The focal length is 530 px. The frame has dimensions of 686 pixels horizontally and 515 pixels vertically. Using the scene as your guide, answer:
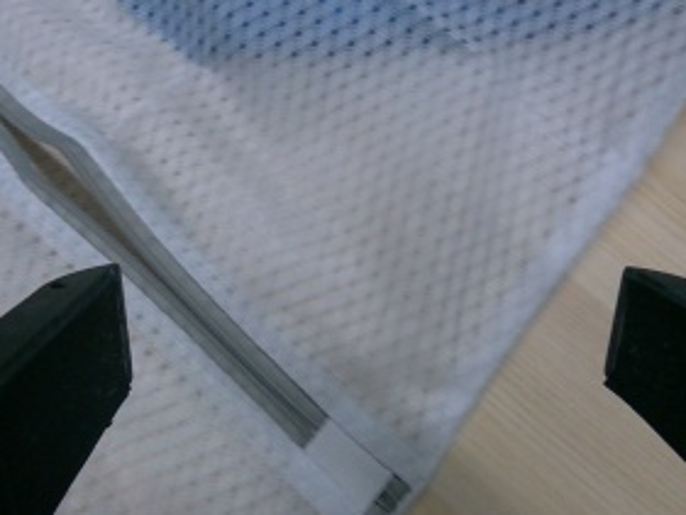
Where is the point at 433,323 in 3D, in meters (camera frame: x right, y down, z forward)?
(0.029, 0.022, 0.176)

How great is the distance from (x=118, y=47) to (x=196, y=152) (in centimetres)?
5.4

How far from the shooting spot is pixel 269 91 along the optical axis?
0.191 metres

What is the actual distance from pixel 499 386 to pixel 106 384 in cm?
12.8

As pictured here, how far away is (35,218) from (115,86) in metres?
0.056

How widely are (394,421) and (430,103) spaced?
111 millimetres

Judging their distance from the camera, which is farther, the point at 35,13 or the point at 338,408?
the point at 35,13

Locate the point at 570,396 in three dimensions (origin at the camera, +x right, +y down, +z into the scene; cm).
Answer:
(7.3, 4.5, 17.3)

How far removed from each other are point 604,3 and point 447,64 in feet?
0.199

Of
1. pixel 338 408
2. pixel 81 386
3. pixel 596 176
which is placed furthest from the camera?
pixel 596 176

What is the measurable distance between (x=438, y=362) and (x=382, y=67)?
107mm

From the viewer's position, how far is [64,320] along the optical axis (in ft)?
0.233

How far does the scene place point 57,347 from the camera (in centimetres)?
6.8

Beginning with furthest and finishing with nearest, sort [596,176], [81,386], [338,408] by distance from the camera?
[596,176] → [338,408] → [81,386]

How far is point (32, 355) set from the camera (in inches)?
2.49

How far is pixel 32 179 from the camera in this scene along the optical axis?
180 millimetres

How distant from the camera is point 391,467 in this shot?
0.534ft

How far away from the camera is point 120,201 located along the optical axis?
17.9 cm

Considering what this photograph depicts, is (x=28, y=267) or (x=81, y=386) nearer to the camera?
(x=81, y=386)

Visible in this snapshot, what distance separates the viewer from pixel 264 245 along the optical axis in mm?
178

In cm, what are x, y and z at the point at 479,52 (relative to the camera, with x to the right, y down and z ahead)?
(5.1, -7.7, 20.0)

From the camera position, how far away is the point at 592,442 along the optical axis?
17.0 centimetres

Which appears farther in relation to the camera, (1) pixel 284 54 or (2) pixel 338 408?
(1) pixel 284 54
